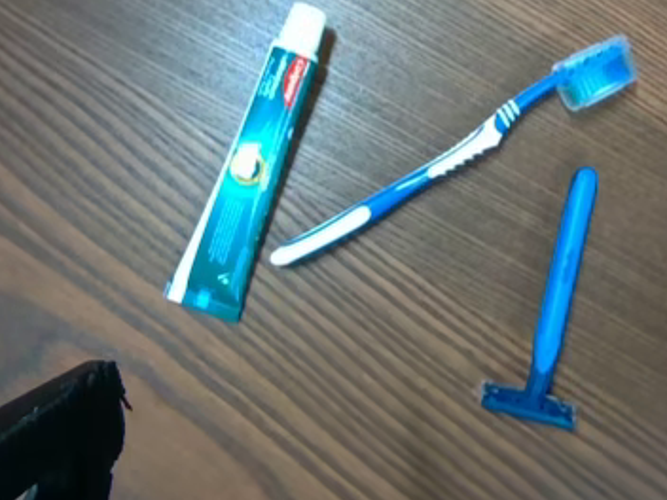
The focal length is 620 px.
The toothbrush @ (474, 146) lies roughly 7.4 in from the fingertips.
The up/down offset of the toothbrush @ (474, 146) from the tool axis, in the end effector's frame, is 1.5 in down.
